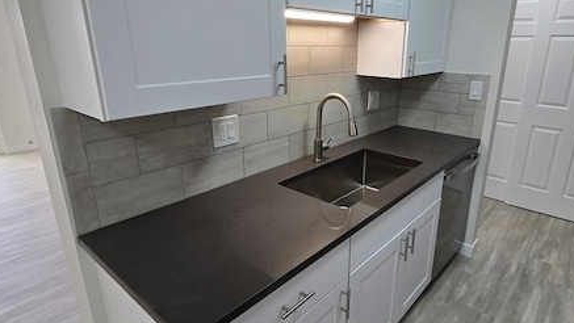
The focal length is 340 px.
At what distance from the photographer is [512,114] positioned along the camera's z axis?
2.96 metres

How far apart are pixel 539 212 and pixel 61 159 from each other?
143 inches

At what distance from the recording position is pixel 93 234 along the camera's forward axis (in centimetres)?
121

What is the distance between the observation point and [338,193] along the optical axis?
192cm

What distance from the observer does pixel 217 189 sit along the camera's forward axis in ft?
4.93

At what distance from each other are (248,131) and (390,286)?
99cm

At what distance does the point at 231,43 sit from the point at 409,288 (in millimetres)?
1530

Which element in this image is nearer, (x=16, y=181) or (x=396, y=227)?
(x=396, y=227)

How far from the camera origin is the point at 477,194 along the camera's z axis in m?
2.29

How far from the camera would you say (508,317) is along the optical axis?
1.90 metres

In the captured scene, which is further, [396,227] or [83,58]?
[396,227]

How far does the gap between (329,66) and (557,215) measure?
8.84 feet

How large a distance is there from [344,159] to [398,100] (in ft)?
2.96

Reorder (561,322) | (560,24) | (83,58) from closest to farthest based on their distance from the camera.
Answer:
(83,58) → (561,322) → (560,24)

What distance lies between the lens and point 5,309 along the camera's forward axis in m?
2.33

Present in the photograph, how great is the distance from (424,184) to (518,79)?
2.06 meters

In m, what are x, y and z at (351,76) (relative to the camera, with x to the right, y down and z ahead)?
(0.40, -0.51, 2.02)

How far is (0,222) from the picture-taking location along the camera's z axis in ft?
11.2

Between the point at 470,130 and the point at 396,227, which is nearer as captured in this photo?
the point at 396,227

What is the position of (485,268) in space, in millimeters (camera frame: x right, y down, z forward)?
(1422, 763, 2311)

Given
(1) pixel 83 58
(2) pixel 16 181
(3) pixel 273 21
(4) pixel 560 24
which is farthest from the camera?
(2) pixel 16 181

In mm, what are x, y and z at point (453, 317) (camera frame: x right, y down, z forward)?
(986, 911, 1932)

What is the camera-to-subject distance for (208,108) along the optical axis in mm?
1400
